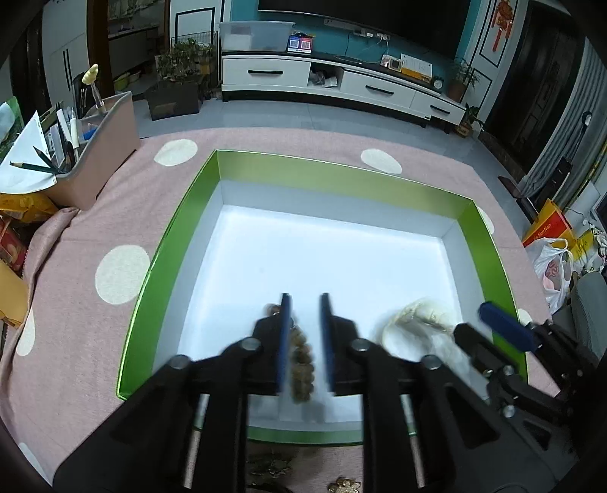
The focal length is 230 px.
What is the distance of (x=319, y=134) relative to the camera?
1.208 feet

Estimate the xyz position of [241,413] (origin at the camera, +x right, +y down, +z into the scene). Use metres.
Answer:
(-0.017, 0.046, 0.048)

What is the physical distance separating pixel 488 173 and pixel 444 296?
2.027 m

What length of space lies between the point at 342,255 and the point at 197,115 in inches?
59.97

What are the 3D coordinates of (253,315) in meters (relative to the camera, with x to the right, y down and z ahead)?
(-0.041, 0.062, 0.182)

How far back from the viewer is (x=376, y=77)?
1333mm

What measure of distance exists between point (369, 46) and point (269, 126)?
1163 millimetres

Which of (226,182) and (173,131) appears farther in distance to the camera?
(173,131)

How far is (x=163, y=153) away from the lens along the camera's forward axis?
0.975ft

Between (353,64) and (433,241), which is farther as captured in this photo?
(353,64)

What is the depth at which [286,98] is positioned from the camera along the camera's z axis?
58.46 inches

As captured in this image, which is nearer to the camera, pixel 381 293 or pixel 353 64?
pixel 381 293

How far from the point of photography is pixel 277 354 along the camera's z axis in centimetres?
7.5

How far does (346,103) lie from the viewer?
154.7cm

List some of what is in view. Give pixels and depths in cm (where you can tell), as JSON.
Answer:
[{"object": "green box", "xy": [171, 228], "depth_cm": 13.7}, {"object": "brown bead bracelet", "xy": [302, 360]}]

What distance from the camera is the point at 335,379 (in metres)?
0.063

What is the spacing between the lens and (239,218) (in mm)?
238

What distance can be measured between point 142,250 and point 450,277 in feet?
1.120
